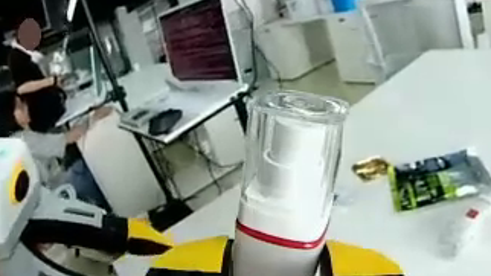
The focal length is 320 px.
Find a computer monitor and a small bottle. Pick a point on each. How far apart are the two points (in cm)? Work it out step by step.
Computer monitor: pixel (197, 40), depth ≈ 84.3 cm
Small bottle: pixel (295, 127), depth ≈ 8.6 cm
Difference across the image ≈ 26.1 cm
Depth difference = 84.3 - 8.6 = 75.7 cm
Total distance = √(difference across the image² + depth difference²) = √(26.1² + 75.7²) = 80.1 cm
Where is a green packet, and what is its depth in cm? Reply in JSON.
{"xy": [424, 183], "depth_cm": 44.2}
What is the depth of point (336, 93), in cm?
310.0
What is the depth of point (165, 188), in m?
1.635
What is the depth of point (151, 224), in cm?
163.6
